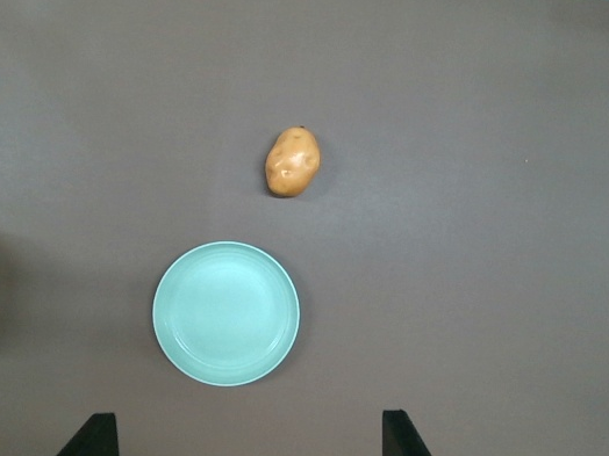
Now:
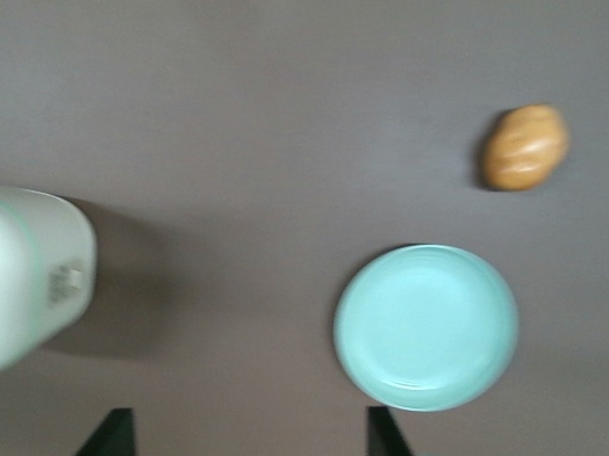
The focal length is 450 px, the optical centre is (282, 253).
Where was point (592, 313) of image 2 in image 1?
[370, 296]
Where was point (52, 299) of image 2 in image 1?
out of view
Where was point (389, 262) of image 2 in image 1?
[194, 258]
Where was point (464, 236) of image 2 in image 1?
[258, 235]
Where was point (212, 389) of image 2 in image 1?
[51, 377]
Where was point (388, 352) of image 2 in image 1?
[200, 336]
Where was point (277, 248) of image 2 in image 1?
[103, 251]
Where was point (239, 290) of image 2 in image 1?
[73, 288]
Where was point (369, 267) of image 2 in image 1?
[176, 262]
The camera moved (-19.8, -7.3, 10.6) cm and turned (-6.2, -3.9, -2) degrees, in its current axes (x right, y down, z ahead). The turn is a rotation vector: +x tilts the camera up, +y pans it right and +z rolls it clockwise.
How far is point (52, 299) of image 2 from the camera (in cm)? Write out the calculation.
In image 1: out of view, so can't triangulate
Depth ≈ 42.5 cm
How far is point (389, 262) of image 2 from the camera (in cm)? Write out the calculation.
In image 1: (194, 258)
Lens distortion: small
Without the rotation = (194, 258) rotated by (6.2, 3.9, 2) degrees = (226, 207)
Disparity in x = 226 - 389 = -163 px
Pixels from centre = 226 - 282 = -56 px
Depth = (focal length · move right - pixels from centre · move ahead) / disparity = (450 · (-19.8) - (-56) · 10.6) / (-163) = (-8910 - (-593.6)) / (-163) = -8316.4 / (-163) = 51.0 cm
